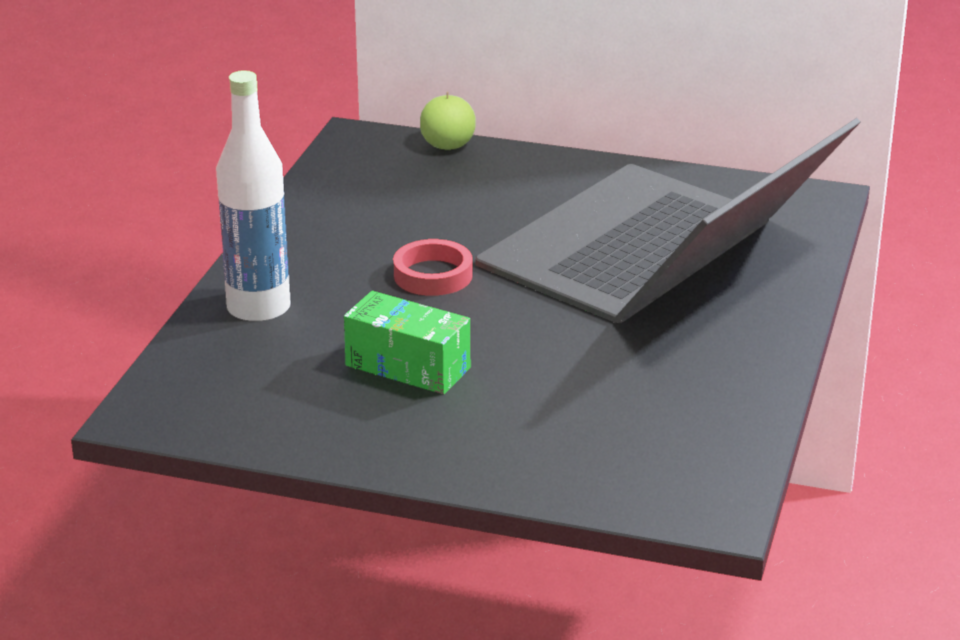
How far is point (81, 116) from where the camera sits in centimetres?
431.7

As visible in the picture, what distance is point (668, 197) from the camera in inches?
106.09

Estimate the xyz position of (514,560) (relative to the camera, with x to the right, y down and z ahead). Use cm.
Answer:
(5.1, 35.5, 303.9)

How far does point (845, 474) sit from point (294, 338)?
43.13 inches

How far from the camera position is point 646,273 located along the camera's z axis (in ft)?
8.288

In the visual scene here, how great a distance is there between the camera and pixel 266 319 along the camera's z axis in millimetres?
2462

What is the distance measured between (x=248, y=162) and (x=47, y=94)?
2174 millimetres

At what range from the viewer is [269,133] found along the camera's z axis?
424.6 cm

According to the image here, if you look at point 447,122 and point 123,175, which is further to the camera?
point 123,175

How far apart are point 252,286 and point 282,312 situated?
0.190ft

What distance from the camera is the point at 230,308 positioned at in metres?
2.470

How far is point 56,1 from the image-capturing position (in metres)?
4.843

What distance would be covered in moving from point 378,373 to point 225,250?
0.244m

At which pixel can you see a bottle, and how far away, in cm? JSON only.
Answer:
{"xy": [251, 212], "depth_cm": 238.3}

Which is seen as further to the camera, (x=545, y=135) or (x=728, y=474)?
(x=545, y=135)

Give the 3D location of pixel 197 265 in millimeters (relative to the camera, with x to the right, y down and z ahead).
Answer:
(-519, -100, 3783)

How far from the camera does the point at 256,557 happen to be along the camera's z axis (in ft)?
9.997
